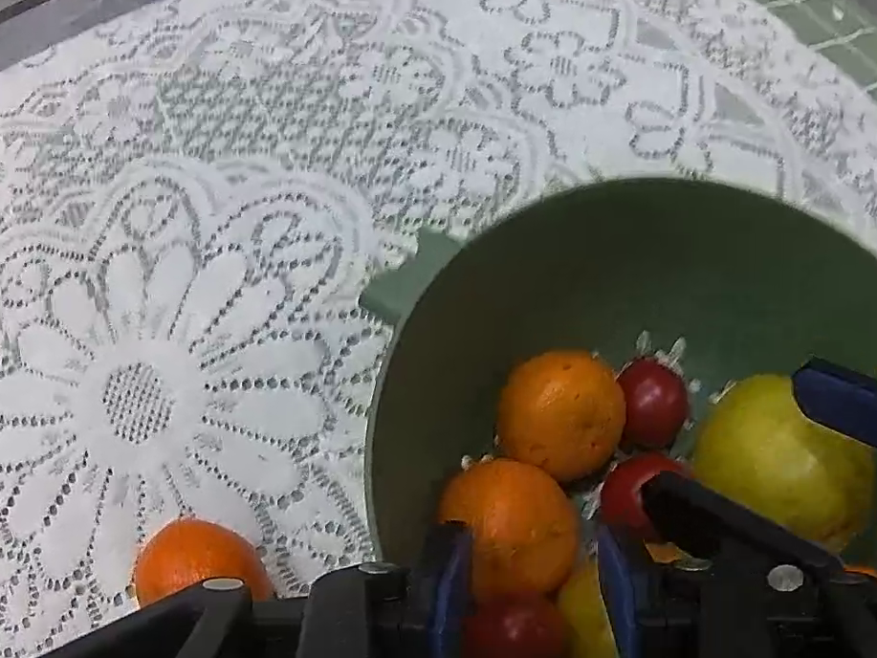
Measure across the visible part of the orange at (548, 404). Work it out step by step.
Real size ≈ 4.3 cm
Endpoints: (506, 382), (619, 440)
Size in pixels = √((619 − 506)² + (440 − 382)²) = 127 px
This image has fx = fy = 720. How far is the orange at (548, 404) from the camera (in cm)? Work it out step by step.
Distance = focal length × real size / size in pixels = 720 × 4.3 / 127 = 24.4 cm
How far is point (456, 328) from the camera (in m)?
0.209
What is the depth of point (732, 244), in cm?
24.4
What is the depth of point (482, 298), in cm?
21.4
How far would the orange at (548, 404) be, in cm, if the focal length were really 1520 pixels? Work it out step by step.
Distance = focal length × real size / size in pixels = 1520 × 4.3 / 127 = 51.5 cm
